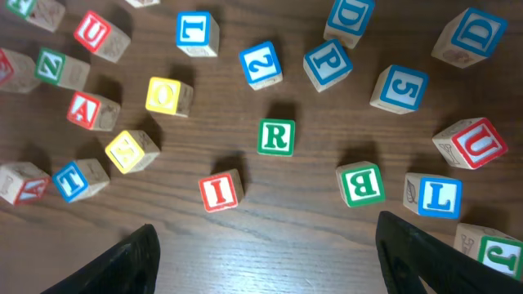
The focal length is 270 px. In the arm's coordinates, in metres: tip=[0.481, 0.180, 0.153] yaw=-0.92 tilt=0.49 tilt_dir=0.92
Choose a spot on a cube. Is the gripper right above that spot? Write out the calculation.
Cube: pixel (467, 42)
Going straight down, the gripper lands at: (282, 189)
Error right in the image ≈ 0.142 m
Error up in the image ≈ 0.119 m
Image right, in the arm's axes = (cos(yaw), sin(yaw)) = (cos(-0.92), sin(-0.92)) = (0.606, -0.796)
Image up, in the arm's axes = (-sin(yaw), cos(yaw)) = (0.796, 0.606)
Move = error right × image right + error up × image up = 0.142 × (0.606, -0.796) + 0.119 × (0.796, 0.606) = (0.181, -0.041) m
Goal = tip + move = (0.481, 0.180) + (0.181, -0.041) = (0.662, 0.139) m
Distance to move = √(0.181² + (-0.041)²) = 0.186 m
Lined up (within 0.02 m)? 0.186 ≥ 0.02, so no
